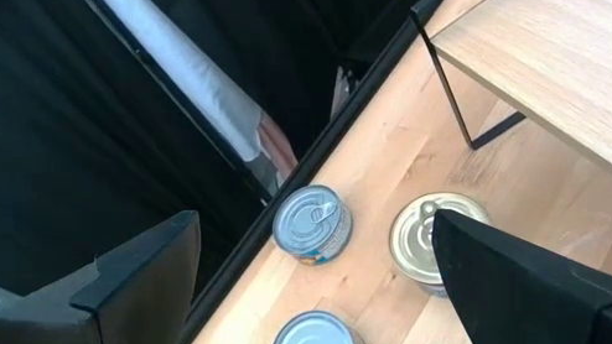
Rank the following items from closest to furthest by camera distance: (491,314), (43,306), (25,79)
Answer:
1. (43,306)
2. (491,314)
3. (25,79)

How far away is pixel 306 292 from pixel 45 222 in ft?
3.34

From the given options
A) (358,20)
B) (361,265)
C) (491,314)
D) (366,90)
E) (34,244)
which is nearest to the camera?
(491,314)

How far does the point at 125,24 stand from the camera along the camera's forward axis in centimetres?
108.2

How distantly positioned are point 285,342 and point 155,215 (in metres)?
1.11

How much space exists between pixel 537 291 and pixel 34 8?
1.18 m

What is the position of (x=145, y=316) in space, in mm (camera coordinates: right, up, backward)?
(-30, -27, -73)

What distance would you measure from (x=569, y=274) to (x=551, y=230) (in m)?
0.32

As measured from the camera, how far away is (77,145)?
110.1cm

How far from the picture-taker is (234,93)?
4.350ft

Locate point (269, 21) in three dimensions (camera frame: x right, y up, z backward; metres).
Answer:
(-0.143, 0.579, -1.522)

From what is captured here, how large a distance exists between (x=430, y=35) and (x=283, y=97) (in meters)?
0.98

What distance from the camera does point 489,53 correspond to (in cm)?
29.2

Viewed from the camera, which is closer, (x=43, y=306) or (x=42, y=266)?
(x=43, y=306)

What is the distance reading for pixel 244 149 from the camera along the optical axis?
1507 mm

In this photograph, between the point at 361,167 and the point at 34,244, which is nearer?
the point at 361,167

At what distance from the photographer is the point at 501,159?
0.41m

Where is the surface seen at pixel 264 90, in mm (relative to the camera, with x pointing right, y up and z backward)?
(-150, 289, -1415)

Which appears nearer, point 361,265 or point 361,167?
point 361,265

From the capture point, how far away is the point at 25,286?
3.696 feet

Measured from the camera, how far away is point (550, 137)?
1.311 feet

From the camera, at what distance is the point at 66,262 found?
1192mm

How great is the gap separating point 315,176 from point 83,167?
904 millimetres
